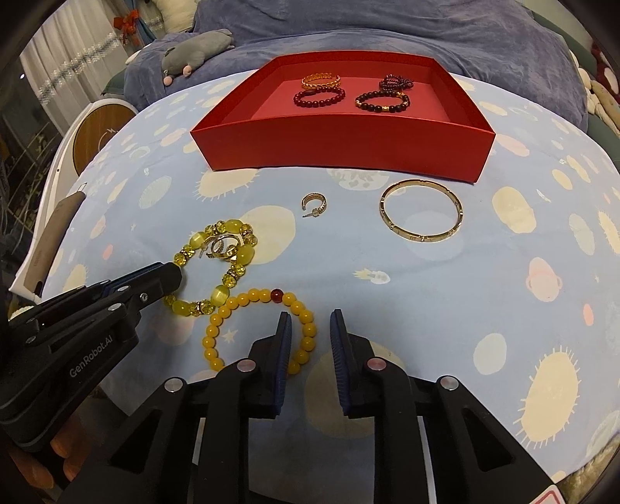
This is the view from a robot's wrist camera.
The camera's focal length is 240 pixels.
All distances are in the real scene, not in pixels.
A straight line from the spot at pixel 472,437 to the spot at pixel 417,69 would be 403 millimetres long.
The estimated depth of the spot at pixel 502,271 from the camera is 120 millimetres.
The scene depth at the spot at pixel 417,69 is 243 millimetres.
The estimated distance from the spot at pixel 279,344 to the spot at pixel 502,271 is 143 millimetres.
